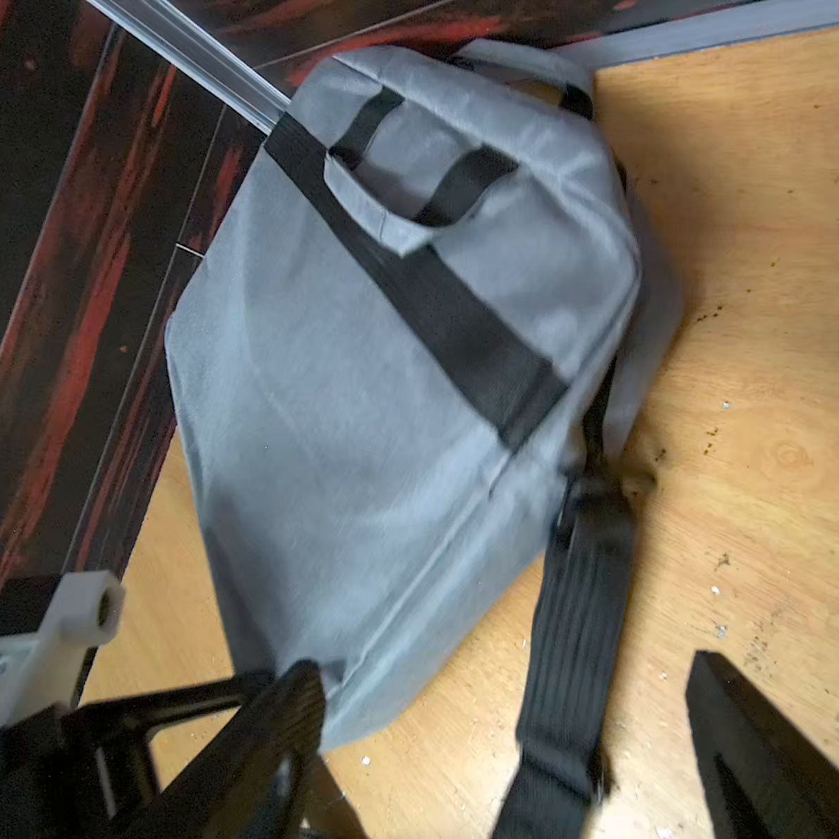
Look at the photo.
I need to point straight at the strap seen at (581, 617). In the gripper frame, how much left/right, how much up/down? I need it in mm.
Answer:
39 mm to the right, then 75 mm down
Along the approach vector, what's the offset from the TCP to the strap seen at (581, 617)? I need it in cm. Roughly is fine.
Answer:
approximately 8 cm
